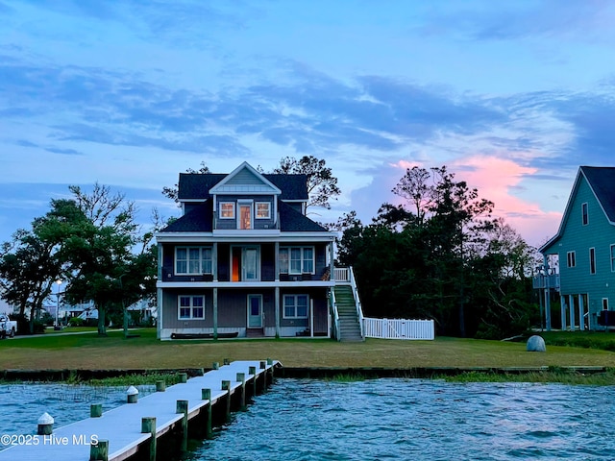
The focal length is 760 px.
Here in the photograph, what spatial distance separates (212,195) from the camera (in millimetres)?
44125

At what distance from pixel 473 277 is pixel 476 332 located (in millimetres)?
4145

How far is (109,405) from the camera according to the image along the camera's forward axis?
18406 millimetres

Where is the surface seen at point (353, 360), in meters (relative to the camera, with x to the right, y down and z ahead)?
(1.60, 4.58, 26.66)

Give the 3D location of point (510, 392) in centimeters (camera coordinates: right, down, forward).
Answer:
(565, 450, 2109)

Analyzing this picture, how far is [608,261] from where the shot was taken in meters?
43.9

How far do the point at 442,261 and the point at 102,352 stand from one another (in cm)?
2675

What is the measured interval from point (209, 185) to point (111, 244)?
310 inches

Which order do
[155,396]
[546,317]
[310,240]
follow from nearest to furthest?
[155,396], [310,240], [546,317]

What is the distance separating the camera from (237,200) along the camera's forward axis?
41531 millimetres

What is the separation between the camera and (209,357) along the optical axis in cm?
2852

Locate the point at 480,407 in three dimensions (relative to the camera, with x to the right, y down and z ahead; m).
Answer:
(4.26, 4.36, 18.64)

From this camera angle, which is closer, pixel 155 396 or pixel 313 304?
pixel 155 396

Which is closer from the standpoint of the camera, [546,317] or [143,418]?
[143,418]

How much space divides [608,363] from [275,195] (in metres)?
20.9

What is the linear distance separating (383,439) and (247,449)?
282 cm

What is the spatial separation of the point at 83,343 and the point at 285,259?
11.8 meters

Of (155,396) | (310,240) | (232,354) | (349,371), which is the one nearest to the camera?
(155,396)

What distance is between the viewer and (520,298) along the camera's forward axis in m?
50.2

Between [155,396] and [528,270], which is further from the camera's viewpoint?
[528,270]

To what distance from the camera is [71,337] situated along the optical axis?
49531 millimetres

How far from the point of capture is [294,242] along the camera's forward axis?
4247 centimetres

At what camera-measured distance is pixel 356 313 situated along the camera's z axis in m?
40.6
